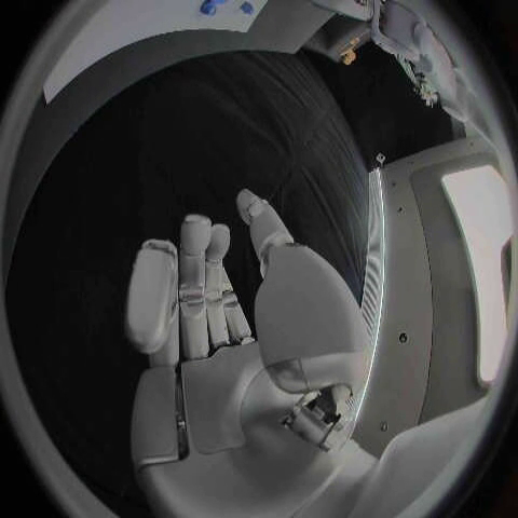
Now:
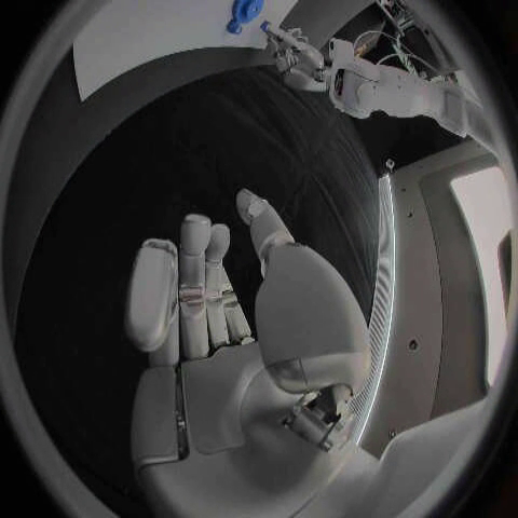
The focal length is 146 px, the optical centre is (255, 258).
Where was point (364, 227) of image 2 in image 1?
[353, 221]
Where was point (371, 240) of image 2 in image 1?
[361, 235]
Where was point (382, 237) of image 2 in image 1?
[372, 233]
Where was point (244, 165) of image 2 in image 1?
[228, 157]
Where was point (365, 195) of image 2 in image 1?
[355, 190]
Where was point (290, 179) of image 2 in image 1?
[278, 172]
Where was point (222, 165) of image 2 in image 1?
[205, 158]
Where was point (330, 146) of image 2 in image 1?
[321, 138]
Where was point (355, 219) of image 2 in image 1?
[345, 213]
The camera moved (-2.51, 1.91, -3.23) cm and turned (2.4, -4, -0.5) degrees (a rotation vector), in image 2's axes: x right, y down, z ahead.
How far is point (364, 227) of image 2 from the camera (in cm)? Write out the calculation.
Match in image 1: (353, 221)
Lens distortion: too large to triangulate
Depth by eye ~ 135.9 cm
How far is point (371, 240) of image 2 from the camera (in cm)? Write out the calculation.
Match in image 1: (361, 235)
Lens distortion: too large to triangulate
Depth by eye ~ 146.4 cm
